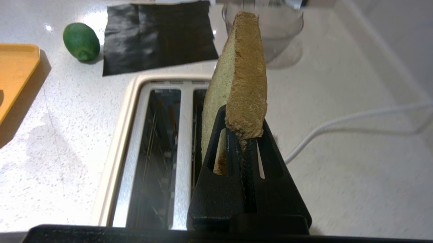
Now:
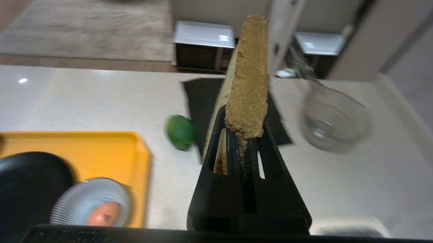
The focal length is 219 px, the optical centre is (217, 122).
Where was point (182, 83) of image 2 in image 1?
[107, 6]
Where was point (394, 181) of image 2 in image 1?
[336, 96]
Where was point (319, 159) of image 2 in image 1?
hidden
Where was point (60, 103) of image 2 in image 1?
out of view
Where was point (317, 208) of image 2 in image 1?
hidden
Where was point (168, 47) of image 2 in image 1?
hidden
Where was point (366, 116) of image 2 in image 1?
[300, 17]
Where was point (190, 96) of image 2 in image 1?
[114, 17]
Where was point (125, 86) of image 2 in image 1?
[42, 8]
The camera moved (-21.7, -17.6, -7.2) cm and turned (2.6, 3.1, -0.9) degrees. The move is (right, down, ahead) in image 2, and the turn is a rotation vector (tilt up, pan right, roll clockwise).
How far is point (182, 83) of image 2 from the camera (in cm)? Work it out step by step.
In image 1: (107, 6)
Lens distortion: small
With the camera's turn undone = (107, 6) rotated by (-2.6, -3.1, 0.9) degrees = (96, 14)
Disparity in x = 96 - 182 = -86 px
Pixels from centre = 96 - 217 = -121 px
Depth = (focal length * move right - pixels from centre * move ahead) / disparity = (219 * (-21.7) - (-121) * (-7.2)) / (-86) = (-4752.3 - 871.2) / (-86) = -5623.5 / (-86) = 65.4 cm
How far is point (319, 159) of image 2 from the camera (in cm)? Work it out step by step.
In image 1: hidden, so can't triangulate
Depth by eye: about 55.0 cm
